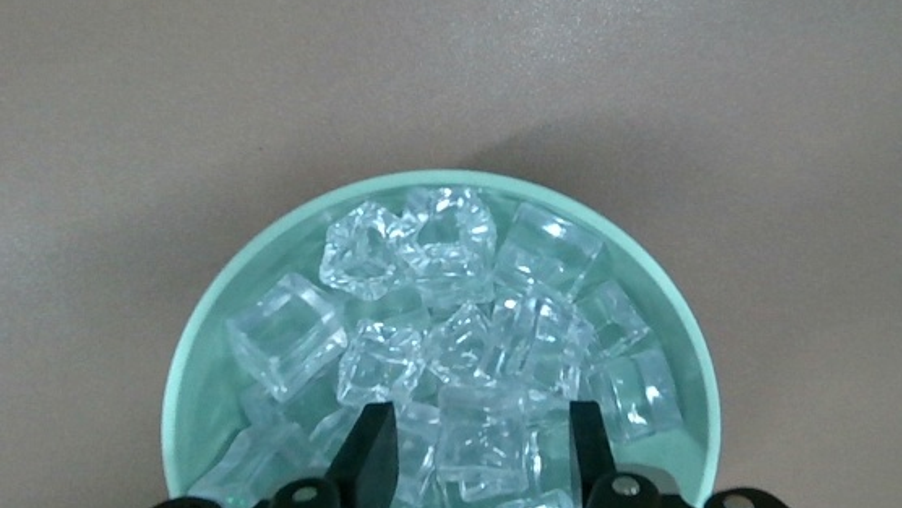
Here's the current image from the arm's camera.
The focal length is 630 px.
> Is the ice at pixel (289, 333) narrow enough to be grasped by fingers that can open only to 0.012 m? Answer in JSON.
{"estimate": false}
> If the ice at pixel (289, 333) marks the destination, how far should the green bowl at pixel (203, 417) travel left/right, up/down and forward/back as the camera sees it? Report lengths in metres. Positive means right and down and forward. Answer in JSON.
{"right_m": 0.018, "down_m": -0.019, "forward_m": 0.009}
